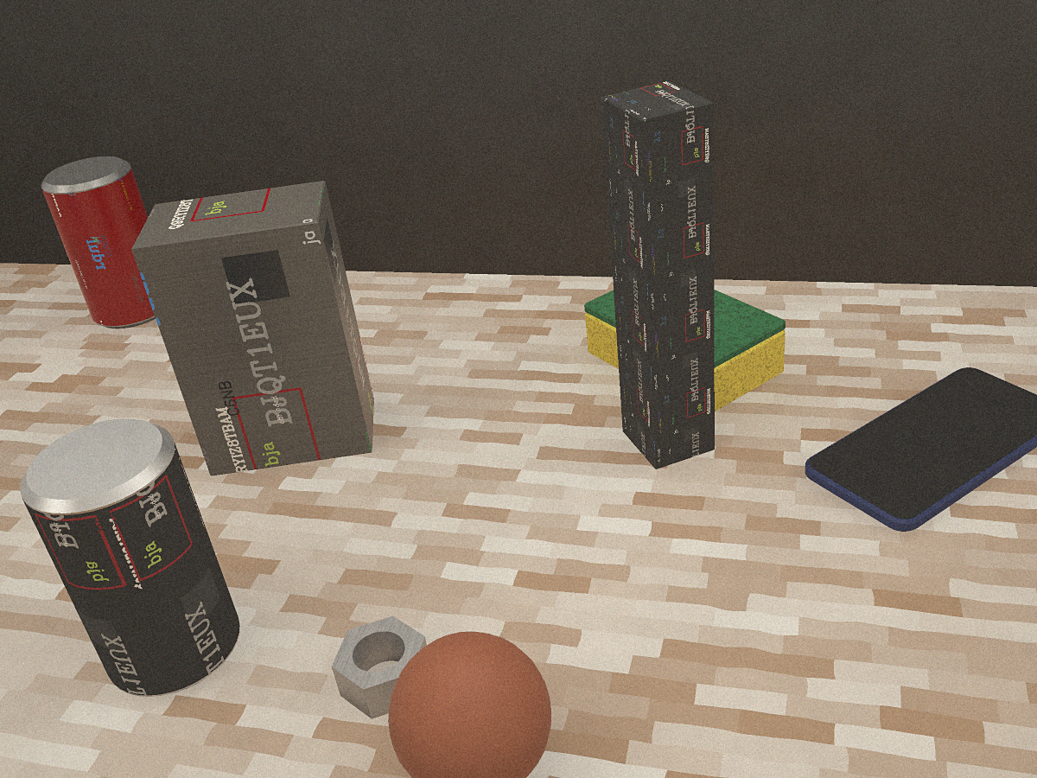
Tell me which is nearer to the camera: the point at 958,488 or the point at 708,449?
the point at 958,488

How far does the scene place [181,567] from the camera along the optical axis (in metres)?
0.458

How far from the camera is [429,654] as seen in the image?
1.335 ft

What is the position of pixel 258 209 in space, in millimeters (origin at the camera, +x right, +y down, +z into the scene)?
(-146, -101, 573)

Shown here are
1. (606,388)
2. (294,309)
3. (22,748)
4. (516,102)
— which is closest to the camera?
(22,748)

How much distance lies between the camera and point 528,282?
0.805 m

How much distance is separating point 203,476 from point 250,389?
0.074 meters

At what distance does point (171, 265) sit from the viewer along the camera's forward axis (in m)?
0.555

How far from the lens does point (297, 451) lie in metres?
0.629

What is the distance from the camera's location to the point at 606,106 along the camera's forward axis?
1.668 ft

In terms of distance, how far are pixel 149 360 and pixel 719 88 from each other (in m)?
0.519

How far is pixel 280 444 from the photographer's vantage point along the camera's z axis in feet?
2.050

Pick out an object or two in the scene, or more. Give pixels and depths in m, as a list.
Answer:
- phone (930, 449): 0.567 m
- ball (469, 710): 0.386 m

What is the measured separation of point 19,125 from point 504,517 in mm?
809

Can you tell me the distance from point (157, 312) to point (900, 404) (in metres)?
0.434

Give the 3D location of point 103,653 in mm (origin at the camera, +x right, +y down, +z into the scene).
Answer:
(-194, 124, 475)

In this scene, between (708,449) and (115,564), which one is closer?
(115,564)

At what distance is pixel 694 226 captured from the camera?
0.517m
